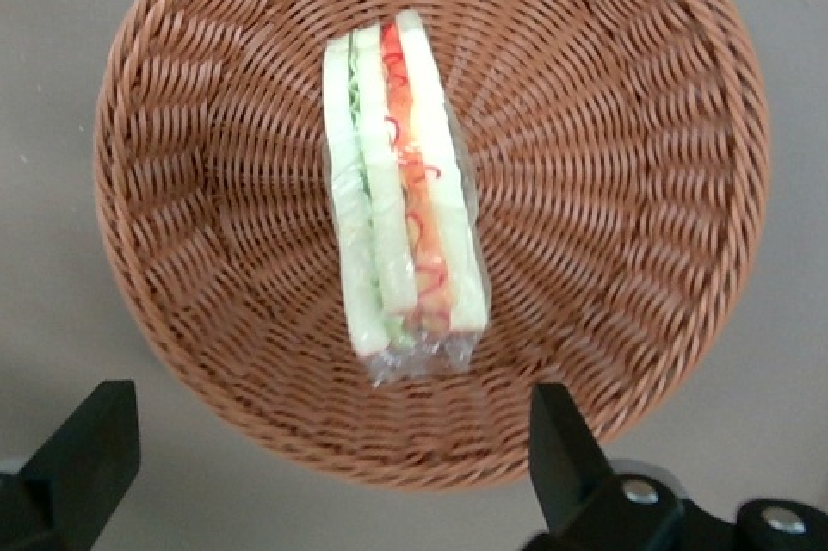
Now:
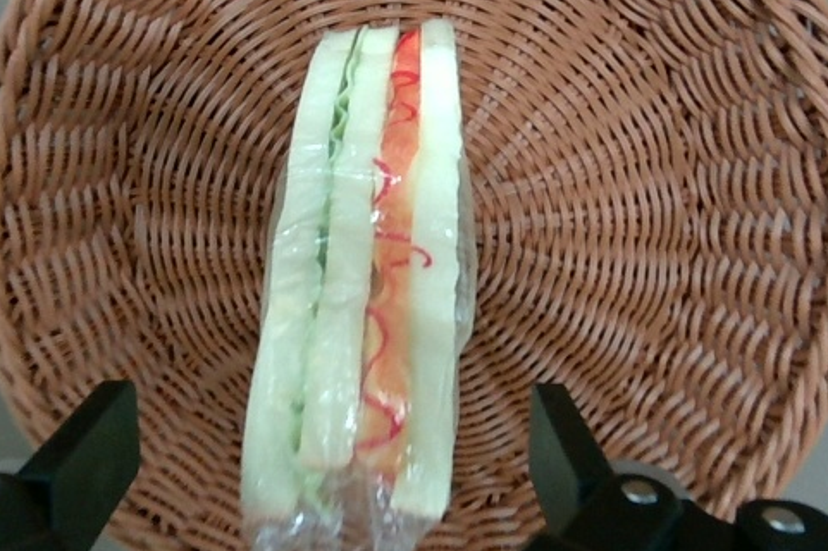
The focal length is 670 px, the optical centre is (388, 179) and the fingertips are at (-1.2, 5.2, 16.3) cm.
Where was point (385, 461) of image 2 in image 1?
[440, 299]
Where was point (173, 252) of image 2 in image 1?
[254, 234]
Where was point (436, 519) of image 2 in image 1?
[482, 327]
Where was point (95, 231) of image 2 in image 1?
[194, 231]
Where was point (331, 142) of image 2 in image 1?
[352, 114]
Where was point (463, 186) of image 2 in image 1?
[451, 121]
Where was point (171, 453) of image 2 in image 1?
[291, 382]
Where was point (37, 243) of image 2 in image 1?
[158, 246]
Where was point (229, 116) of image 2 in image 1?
[272, 120]
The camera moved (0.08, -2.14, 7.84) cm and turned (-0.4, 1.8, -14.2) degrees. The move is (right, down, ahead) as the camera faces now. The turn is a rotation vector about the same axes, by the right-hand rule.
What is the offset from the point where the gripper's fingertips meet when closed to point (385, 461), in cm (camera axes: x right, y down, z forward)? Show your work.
In image 1: (440, 299)
Lens distortion: small
With the camera's turn undone = (440, 299) rotated by (0.4, -1.8, 14.2) degrees = (389, 301)
Shift in y = 301 - 461 = -160 px
Pixels from centre = 301 - 179 = 122 px
Depth = (focal length * move down - pixels from centre * move ahead) / shift = (670 * (-2.14) - 122 * 7.84) / (-160) = (-1433.8 - 956.48) / (-160) = -2390.28 / (-160) = 14.9 cm
Right of the camera = (x - centre x) * depth / focal length = (385 - 388) * 14.9 / 670 = -0.1 cm
Down from the camera = (y - centre y) * depth / focal length = (461 - 179) * 14.9 / 670 = 6.3 cm
Offset = (right, down, depth) - fingertips = (-0.1, 6.3, 14.9) - (-1.2, 5.2, 16.3) = (1.1, 1.1, -1.4) cm
Between the fingers? yes
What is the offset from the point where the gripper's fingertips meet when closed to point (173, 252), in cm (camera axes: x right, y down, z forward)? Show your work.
In image 1: (254, 234)
Lens distortion: small
With the camera's turn undone = (254, 234) rotated by (0.4, -1.8, 14.2) degrees = (223, 192)
Shift in y = 192 - 252 = -60 px
Pixels from centre = 192 - 179 = 13 px
Depth = (focal length * move down - pixels from centre * move ahead) / shift = (670 * (-2.14) - 13 * 7.84) / (-60) = (-1433.8 - 101.92) / (-60) = -1535.72 / (-60) = 25.6 cm
Right of the camera = (x - centre x) * depth / focal length = (173 - 388) * 25.6 / 670 = -8.2 cm
Down from the camera = (y - centre y) * depth / focal length = (252 - 179) * 25.6 / 670 = 2.8 cm
Offset = (right, down, depth) - fingertips = (-8.2, 2.8, 25.6) - (-1.2, 5.2, 16.3) = (-7.0, -2.4, 9.3) cm
Between the fingers? no
